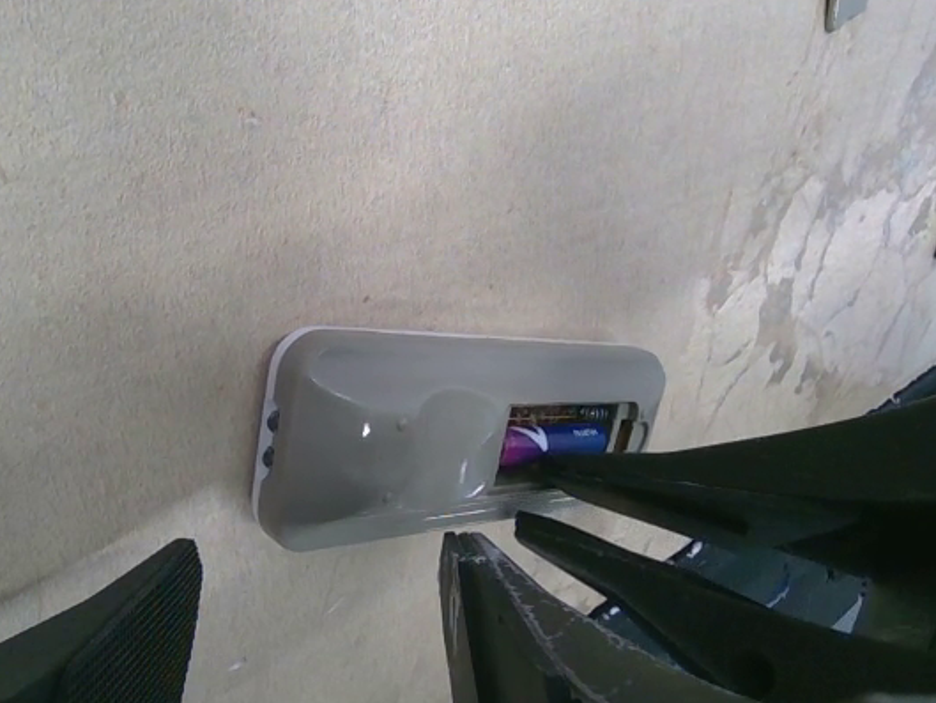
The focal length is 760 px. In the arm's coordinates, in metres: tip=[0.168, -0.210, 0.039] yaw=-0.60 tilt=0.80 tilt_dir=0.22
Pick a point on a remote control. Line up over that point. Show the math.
Remote control: pixel (406, 440)
Going straight down, the gripper lands at: (289, 516)
Offset right in the image ≈ 0.025 m
Offset up in the image ≈ 0.015 m
Image right, in the arm's axes = (cos(yaw), sin(yaw)) = (cos(-0.60), sin(-0.60)) = (0.825, -0.565)
Image up, in the arm's axes = (-sin(yaw), cos(yaw)) = (0.565, 0.825)
Move = offset right × image right + offset up × image up = 0.025 × (0.825, -0.565) + 0.015 × (0.565, 0.825) = (0.029, -0.002) m
New position = tip + move = (0.168, -0.210) + (0.029, -0.002) = (0.197, -0.212) m
Length of the move = √(0.029² + (-0.002)²) = 0.029 m
Lined up already (within 0.02 m)? 0.029 ≥ 0.02, so no
